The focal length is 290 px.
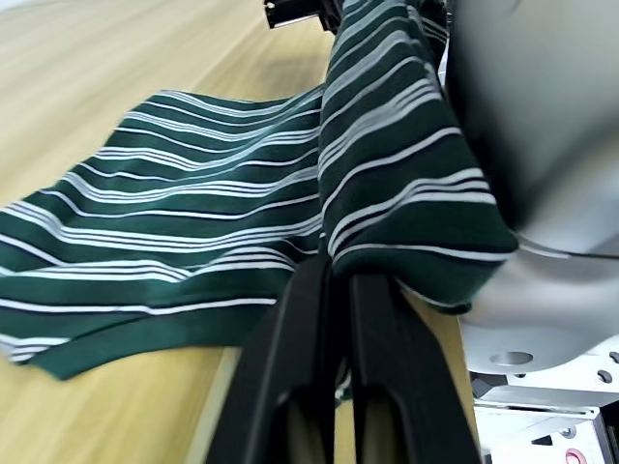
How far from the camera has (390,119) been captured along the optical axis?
0.360ft

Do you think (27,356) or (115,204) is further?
(115,204)

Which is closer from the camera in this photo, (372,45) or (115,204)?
(372,45)

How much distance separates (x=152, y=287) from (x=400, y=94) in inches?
5.85

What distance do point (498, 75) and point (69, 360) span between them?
21.8 cm

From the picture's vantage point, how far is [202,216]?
18.2 cm

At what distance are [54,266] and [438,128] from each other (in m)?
0.204

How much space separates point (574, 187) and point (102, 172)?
261mm

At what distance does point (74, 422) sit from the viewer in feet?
0.422

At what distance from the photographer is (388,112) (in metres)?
0.112

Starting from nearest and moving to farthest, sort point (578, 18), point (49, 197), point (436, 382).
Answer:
point (436, 382), point (578, 18), point (49, 197)

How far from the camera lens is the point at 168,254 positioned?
0.551 feet

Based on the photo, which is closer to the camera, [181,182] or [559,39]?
[559,39]

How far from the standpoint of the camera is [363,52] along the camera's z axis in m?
0.137

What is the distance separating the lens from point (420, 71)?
0.113 metres

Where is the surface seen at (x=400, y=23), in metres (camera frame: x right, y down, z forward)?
(0.038, -0.101, 0.132)

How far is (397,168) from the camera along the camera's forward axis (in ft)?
0.322

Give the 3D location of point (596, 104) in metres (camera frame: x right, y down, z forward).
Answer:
(0.077, -0.040, 0.080)

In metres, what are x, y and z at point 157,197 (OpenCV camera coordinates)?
(-0.105, -0.033, 0.193)

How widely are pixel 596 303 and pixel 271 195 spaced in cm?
17.1

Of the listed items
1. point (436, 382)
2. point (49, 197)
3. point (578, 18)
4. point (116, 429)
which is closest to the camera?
point (436, 382)

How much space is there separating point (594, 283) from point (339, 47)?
0.522 ft

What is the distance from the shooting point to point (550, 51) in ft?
0.297
